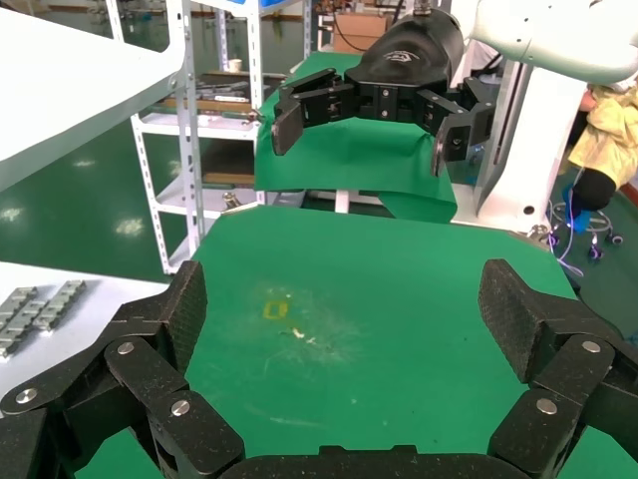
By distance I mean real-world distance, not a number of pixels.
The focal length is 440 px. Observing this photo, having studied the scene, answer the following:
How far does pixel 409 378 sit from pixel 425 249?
10.90 inches

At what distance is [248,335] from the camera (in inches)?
21.29

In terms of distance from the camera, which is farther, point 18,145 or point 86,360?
point 18,145

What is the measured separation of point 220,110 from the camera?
1554 mm

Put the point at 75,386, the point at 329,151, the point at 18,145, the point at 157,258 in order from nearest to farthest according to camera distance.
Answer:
the point at 75,386, the point at 18,145, the point at 329,151, the point at 157,258

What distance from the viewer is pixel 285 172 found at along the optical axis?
1.357 m

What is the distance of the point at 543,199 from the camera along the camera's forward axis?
1.820 metres

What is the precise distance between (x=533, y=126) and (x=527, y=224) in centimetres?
42.3

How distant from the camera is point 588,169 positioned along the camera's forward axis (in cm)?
197.4

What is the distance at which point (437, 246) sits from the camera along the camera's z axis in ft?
2.430

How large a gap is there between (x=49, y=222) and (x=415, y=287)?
2270mm

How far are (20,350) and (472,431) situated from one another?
63.3 centimetres

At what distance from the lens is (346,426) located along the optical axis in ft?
1.463

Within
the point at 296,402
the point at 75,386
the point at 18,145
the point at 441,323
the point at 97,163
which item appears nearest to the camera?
the point at 75,386

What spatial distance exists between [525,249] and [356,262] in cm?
30.4

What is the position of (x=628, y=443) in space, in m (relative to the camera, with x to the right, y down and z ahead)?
(0.072, 0.048, 0.101)

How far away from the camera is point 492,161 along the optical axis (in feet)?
6.177

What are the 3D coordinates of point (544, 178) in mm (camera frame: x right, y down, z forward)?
(919, -250, 1779)

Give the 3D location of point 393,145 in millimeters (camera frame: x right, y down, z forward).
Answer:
(221, -281, 1301)

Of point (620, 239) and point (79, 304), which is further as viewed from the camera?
point (620, 239)

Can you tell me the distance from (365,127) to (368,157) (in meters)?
0.091

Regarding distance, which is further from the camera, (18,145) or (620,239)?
(620,239)

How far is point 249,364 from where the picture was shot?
0.503 m
